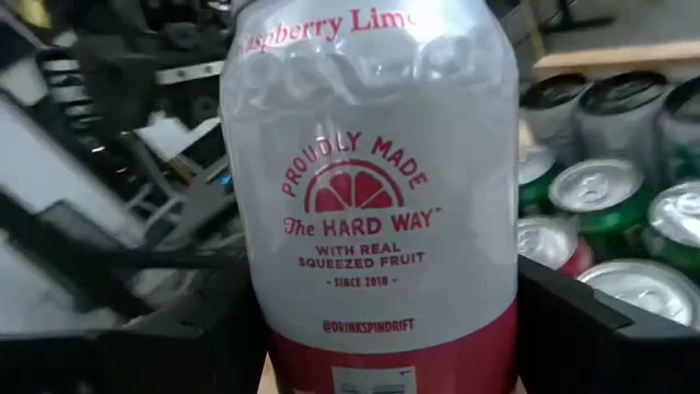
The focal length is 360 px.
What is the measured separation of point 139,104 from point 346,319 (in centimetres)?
23.5

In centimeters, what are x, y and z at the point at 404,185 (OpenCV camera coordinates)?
(0.8, -0.2, 5.8)

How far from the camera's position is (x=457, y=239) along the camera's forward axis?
2.46 inches

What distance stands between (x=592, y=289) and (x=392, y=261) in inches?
1.87

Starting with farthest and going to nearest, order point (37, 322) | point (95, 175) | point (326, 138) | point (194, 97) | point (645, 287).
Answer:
point (95, 175) > point (37, 322) > point (194, 97) > point (645, 287) > point (326, 138)

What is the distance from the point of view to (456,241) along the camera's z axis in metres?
0.063

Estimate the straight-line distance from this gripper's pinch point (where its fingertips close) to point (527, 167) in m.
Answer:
0.234

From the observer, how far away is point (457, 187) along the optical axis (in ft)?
0.199

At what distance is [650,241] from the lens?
0.205 meters

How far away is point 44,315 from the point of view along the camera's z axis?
95.69 inches

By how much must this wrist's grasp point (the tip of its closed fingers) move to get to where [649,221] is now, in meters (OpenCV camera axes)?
(0.162, -0.004, 0.097)

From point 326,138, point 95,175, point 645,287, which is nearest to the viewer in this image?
point 326,138

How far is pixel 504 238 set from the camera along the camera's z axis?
2.74 inches

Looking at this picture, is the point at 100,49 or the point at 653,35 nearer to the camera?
the point at 100,49

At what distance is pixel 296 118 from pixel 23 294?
331.6 centimetres

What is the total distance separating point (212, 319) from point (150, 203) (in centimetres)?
340.5

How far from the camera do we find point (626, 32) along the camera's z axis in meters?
2.328

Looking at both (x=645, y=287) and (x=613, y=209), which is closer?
(x=645, y=287)

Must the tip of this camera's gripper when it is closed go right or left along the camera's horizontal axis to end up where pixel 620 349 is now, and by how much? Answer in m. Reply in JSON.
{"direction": "right", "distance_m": 0.033}

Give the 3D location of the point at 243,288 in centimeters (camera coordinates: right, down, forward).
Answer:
(-2.4, 2.0, 7.5)

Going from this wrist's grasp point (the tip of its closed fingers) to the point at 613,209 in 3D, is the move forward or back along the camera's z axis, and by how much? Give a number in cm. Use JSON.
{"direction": "forward", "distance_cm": 11.5}

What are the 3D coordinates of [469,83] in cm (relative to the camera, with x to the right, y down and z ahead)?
(1.9, -1.9, 5.8)

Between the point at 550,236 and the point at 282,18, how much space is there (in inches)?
8.98

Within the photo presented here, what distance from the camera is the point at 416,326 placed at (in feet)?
0.206

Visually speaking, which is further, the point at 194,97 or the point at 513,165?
the point at 194,97

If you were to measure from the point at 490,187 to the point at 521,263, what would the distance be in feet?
0.111

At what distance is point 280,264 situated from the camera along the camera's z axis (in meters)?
0.067
